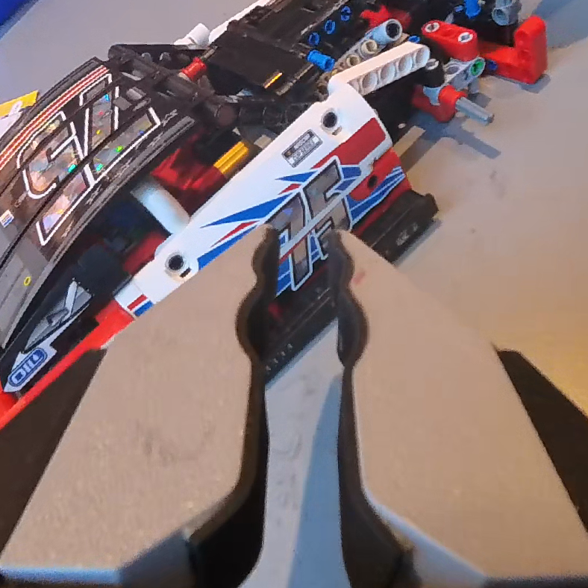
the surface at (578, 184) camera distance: 194 millimetres.
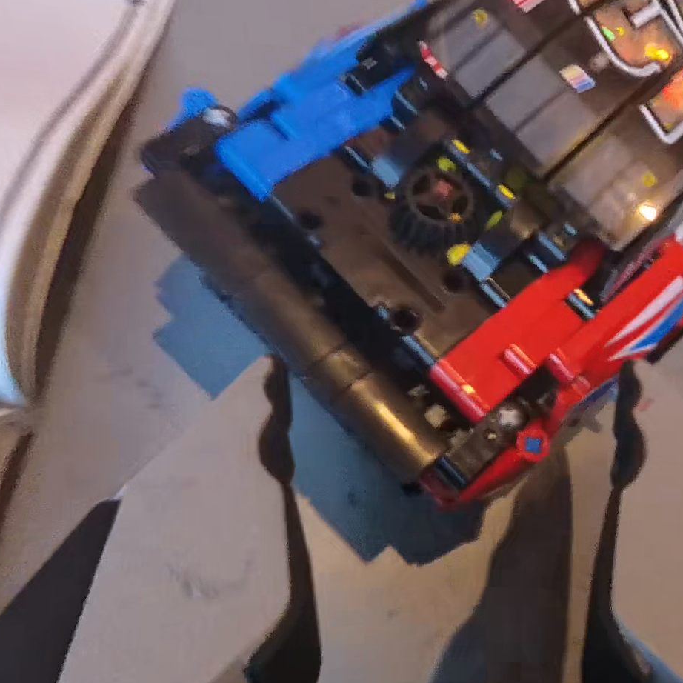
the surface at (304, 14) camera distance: 242 millimetres.
